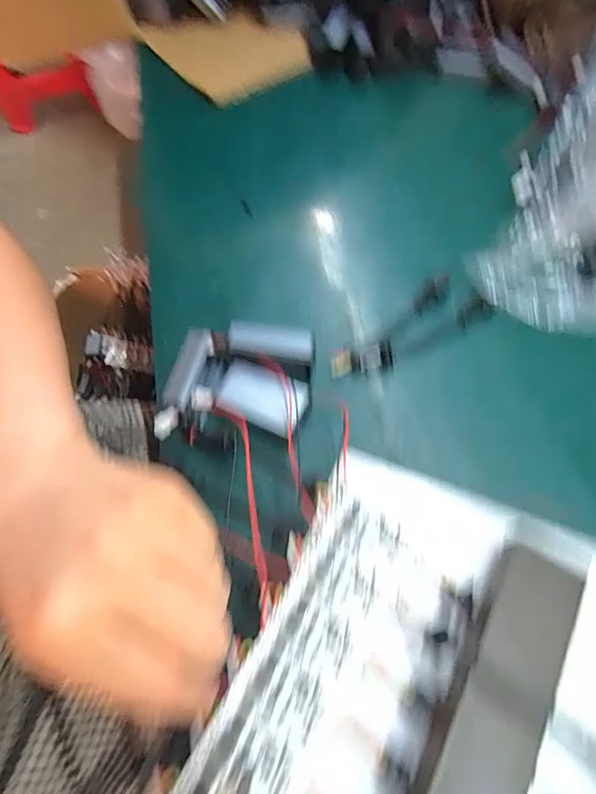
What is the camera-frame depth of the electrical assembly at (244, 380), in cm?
25.9
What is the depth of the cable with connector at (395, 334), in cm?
29.4
